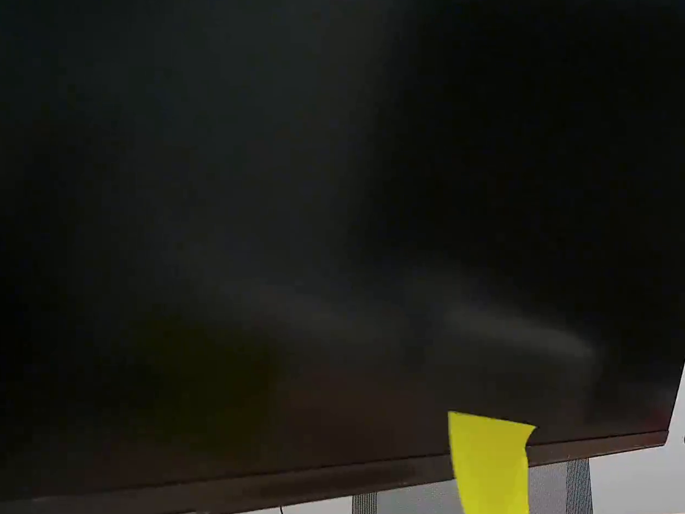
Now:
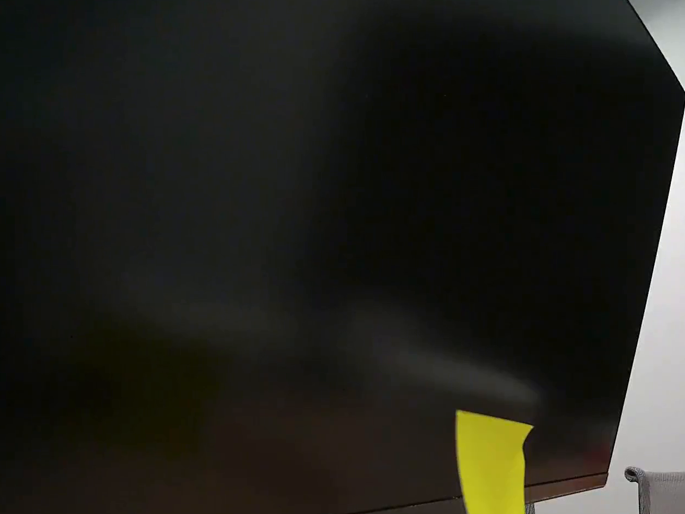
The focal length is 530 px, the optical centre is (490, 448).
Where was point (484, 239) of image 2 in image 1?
[533, 171]
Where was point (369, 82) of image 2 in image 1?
[406, 2]
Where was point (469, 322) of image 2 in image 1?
[518, 260]
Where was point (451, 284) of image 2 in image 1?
[498, 218]
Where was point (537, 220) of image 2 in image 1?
[590, 152]
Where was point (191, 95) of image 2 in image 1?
[219, 17]
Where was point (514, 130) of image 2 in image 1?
[563, 57]
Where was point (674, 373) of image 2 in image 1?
out of view
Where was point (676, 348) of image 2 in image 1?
out of view
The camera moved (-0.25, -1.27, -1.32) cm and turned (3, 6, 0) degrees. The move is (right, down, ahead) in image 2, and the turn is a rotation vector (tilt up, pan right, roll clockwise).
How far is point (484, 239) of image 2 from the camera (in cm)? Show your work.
Same point in image 1: (533, 171)
Lens distortion: too large to triangulate
Depth ≈ 27.0 cm
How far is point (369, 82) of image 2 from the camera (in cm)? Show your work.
Same point in image 1: (406, 2)
Lens distortion: too large to triangulate
Depth ≈ 19.2 cm
